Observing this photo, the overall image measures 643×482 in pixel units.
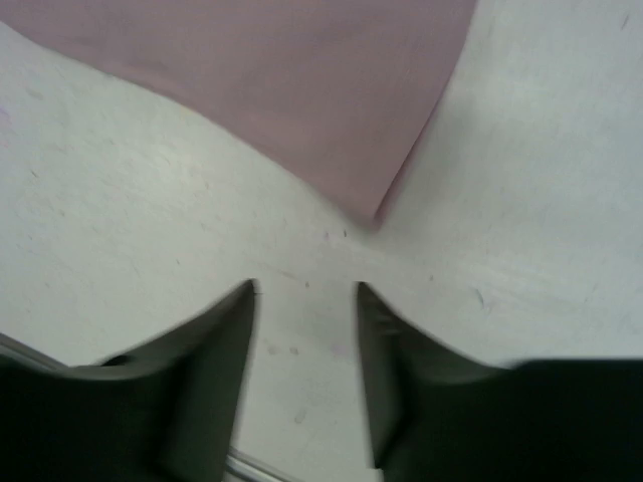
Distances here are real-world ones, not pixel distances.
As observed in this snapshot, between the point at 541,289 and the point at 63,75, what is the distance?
12.10 inches

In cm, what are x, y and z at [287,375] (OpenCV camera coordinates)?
(-2.3, 8.6, 26.5)

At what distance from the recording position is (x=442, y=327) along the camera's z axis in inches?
8.83

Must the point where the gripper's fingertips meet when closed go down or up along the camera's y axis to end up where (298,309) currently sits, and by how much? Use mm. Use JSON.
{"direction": "down", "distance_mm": 23}

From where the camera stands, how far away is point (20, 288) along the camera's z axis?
31.3cm

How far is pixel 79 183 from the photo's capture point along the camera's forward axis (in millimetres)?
265

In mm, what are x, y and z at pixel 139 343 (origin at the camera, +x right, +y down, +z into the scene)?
(-40, 21, 85)

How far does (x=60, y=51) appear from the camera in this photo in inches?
9.39

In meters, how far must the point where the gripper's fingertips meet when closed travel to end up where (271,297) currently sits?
0.105

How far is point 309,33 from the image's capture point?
19.7cm

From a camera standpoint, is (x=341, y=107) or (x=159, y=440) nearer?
(x=159, y=440)

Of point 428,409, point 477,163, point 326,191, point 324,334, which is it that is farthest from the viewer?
point 324,334

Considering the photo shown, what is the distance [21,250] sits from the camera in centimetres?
30.0

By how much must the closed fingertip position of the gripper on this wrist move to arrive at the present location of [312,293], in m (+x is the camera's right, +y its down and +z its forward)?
(0.001, 0.012, 0.092)

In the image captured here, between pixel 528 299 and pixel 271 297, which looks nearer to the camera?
pixel 528 299

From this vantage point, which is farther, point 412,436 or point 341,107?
point 341,107

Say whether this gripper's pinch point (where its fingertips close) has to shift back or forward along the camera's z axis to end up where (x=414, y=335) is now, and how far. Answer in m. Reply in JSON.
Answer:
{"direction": "back", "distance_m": 0.057}

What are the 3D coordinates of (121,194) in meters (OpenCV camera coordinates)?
(-0.133, -0.035, 0.259)

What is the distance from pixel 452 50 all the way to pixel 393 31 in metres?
0.029

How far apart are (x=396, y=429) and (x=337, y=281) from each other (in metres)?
0.139

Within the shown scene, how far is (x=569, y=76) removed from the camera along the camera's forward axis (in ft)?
0.567

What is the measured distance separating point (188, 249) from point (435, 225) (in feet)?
0.512

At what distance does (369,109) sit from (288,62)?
0.049 m

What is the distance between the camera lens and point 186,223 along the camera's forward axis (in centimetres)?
25.1

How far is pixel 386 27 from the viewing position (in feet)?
0.612

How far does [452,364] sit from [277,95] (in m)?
0.177

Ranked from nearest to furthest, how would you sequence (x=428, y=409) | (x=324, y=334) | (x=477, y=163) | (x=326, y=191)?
(x=428, y=409)
(x=477, y=163)
(x=326, y=191)
(x=324, y=334)
